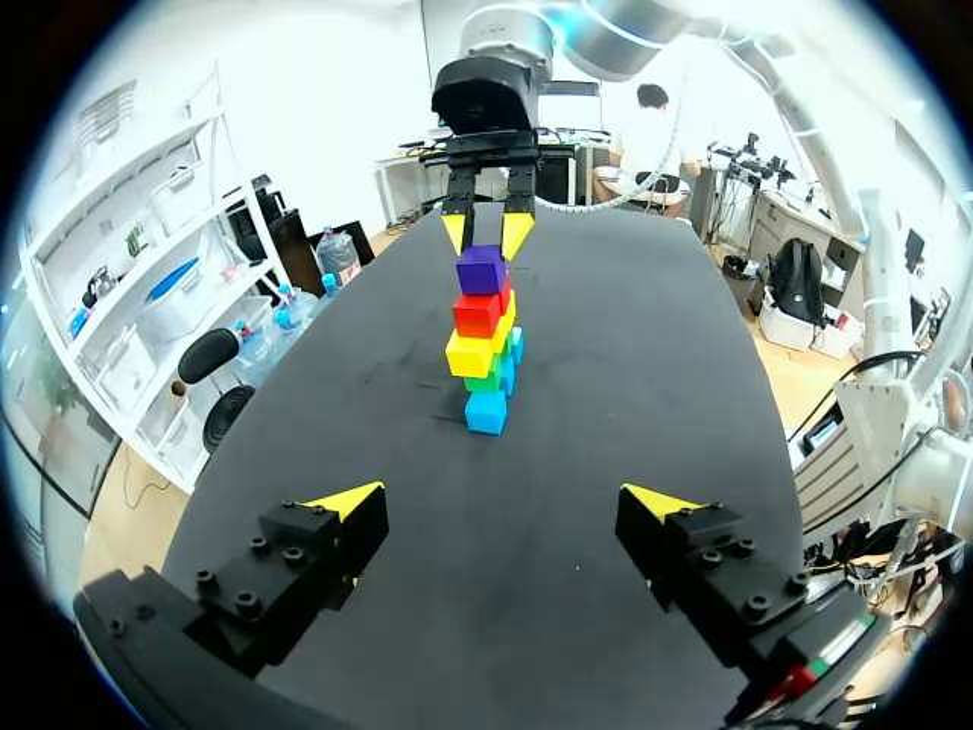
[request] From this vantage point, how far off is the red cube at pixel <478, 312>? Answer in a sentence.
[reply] Looking through the camera, the red cube at pixel <478, 312> is about 24.0 cm away.
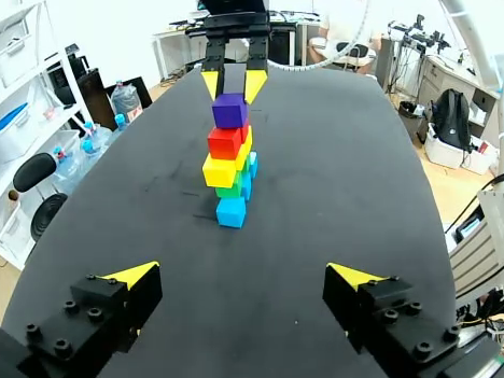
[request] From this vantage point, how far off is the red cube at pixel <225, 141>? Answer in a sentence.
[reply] Looking through the camera, the red cube at pixel <225, 141> is about 24.0 cm away.
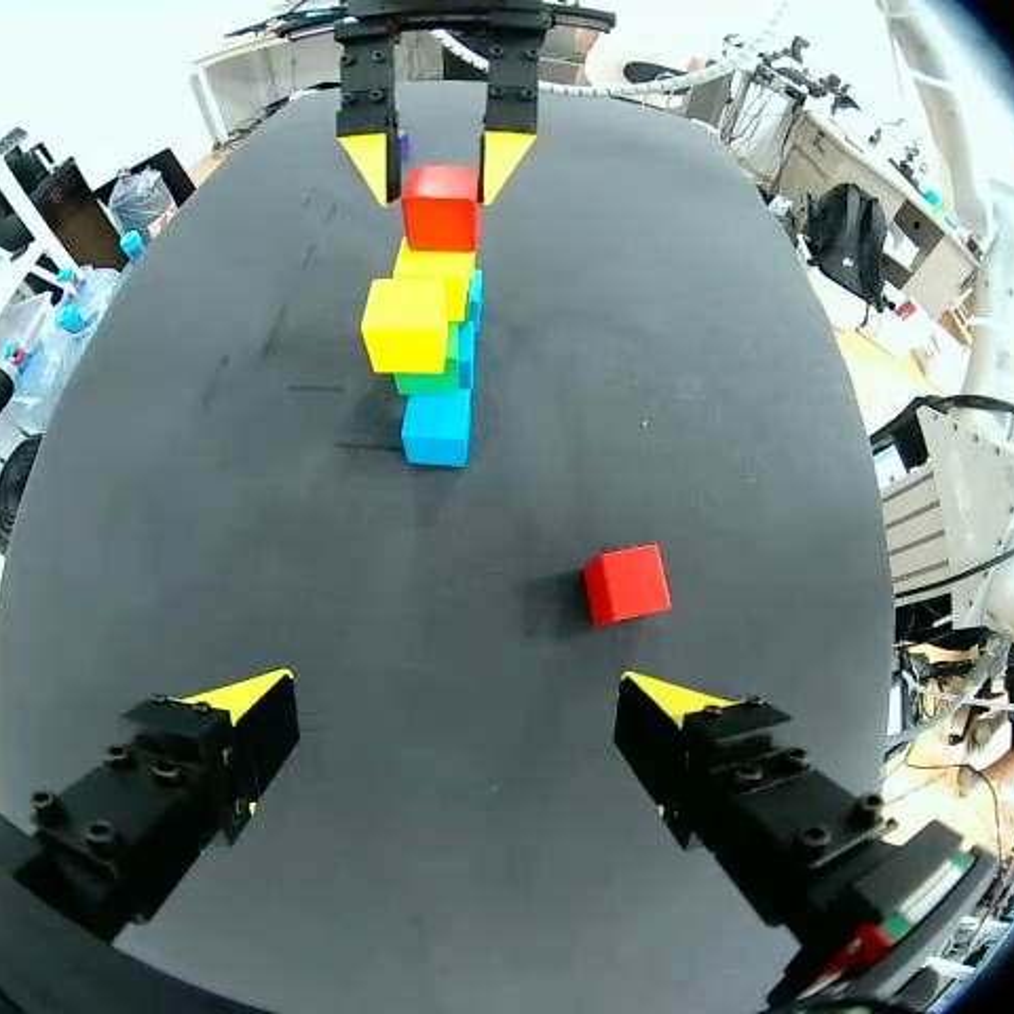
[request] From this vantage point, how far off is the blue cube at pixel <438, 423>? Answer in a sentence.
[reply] Looking through the camera, the blue cube at pixel <438, 423> is about 20.8 cm away.
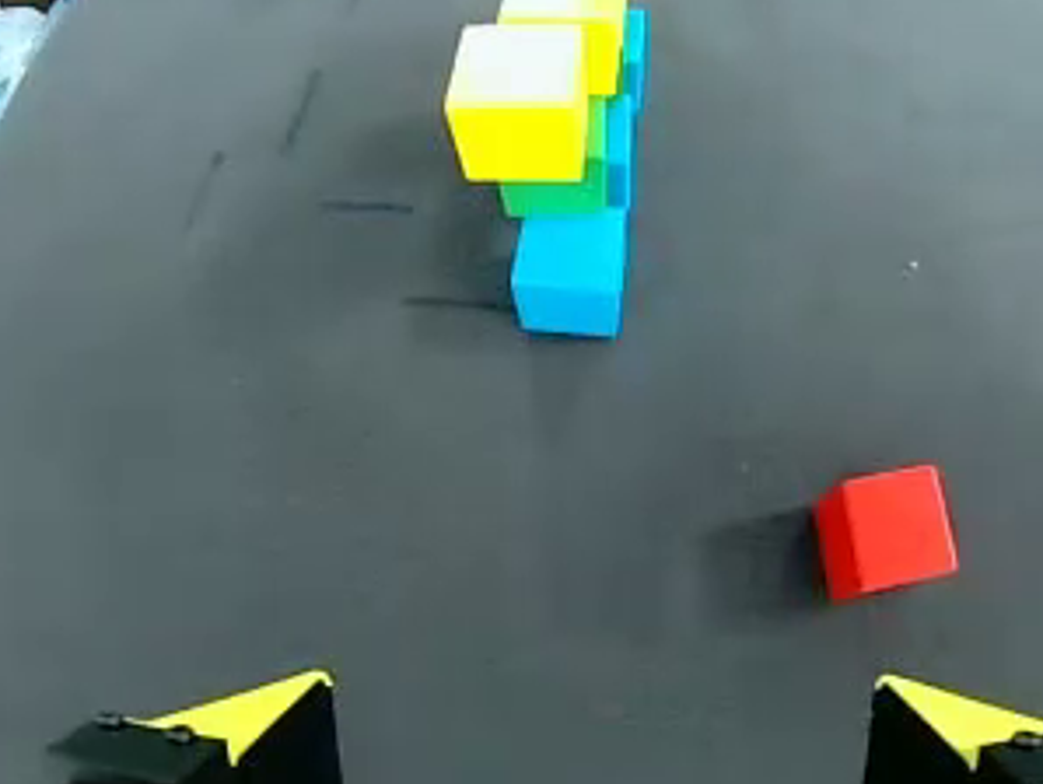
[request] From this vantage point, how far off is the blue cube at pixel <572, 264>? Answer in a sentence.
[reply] Looking through the camera, the blue cube at pixel <572, 264> is about 20.8 cm away.
